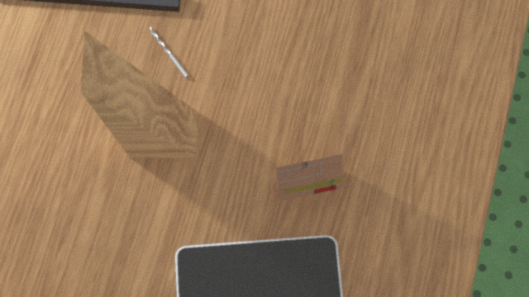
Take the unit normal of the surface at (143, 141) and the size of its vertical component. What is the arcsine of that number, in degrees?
0°
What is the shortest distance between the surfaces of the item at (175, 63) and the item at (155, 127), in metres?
0.035 m
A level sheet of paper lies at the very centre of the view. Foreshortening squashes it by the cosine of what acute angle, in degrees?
15°
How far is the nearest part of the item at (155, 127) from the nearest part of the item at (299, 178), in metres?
0.082 m
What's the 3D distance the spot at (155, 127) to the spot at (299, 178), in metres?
0.144 m
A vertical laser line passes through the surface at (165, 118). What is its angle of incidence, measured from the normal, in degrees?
72°
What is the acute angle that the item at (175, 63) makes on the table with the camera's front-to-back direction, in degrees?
35°
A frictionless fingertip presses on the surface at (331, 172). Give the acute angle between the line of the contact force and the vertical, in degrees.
69°
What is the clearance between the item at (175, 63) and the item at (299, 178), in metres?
0.139 m
